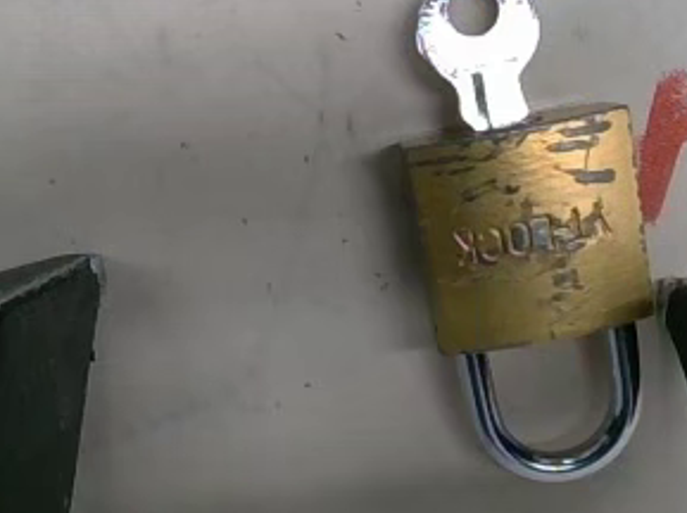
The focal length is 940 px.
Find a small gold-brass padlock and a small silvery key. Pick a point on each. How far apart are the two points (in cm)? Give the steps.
Small gold-brass padlock: at (531, 229), depth ≈ 9.7 cm
Small silvery key: at (478, 46), depth ≈ 10.3 cm
Gap across the image ≈ 2.1 cm
Depth gap = 10.3 - 9.7 = 0.6 cm
Straight-line distance = √(gap across the image² + depth gap²) = √(2.1² + 0.6²) = 2.2 cm
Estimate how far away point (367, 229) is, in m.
0.11
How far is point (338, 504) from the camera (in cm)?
11.1
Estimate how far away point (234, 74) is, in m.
0.11
